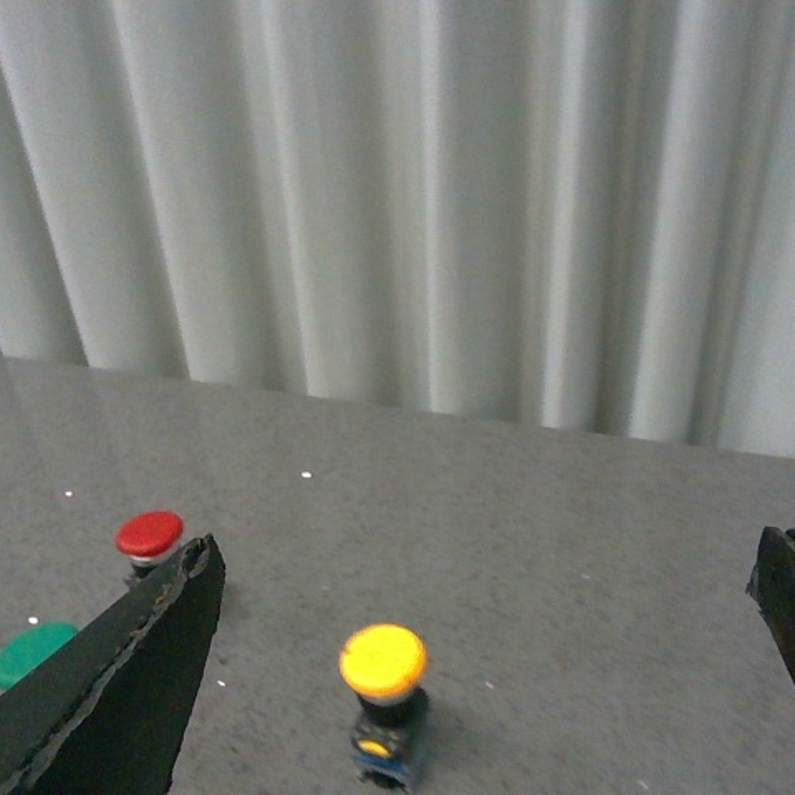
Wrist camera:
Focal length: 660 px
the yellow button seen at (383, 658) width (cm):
3.9
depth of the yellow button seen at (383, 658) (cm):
29.8
